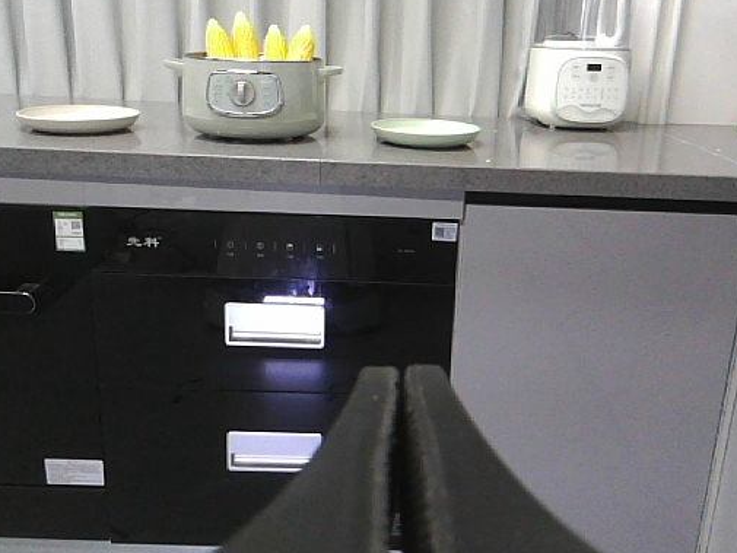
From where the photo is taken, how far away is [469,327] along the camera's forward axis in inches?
47.42

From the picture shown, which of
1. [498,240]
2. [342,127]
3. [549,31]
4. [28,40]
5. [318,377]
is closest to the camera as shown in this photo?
[498,240]

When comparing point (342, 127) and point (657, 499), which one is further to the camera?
point (342, 127)

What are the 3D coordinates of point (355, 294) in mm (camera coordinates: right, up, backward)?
(-20, -29, -1200)

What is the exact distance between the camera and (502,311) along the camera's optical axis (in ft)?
3.883

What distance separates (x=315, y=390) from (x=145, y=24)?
3.133 ft

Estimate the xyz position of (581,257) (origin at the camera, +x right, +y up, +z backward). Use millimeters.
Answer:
(342, 30, -1145)

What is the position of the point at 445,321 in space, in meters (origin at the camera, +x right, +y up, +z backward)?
(0.130, -0.076, -1.207)

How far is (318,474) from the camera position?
0.234 feet

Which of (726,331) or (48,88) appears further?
(48,88)

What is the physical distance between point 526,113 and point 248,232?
76.0cm

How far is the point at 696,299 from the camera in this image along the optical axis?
3.814 ft

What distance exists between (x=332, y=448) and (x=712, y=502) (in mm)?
1400

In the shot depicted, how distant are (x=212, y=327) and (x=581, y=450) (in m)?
0.671

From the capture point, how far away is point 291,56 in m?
1.276

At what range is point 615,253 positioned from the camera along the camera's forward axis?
1.140 metres

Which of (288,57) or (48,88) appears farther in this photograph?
(48,88)

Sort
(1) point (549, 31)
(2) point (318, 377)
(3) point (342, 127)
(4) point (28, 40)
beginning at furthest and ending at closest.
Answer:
(4) point (28, 40) → (1) point (549, 31) → (3) point (342, 127) → (2) point (318, 377)

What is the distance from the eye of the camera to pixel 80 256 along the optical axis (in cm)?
119.5

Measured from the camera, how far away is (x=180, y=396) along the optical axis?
1.277 m

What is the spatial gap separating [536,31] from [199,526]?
124.1 cm

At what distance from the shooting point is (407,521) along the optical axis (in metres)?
0.076

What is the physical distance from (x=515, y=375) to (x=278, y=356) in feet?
1.323
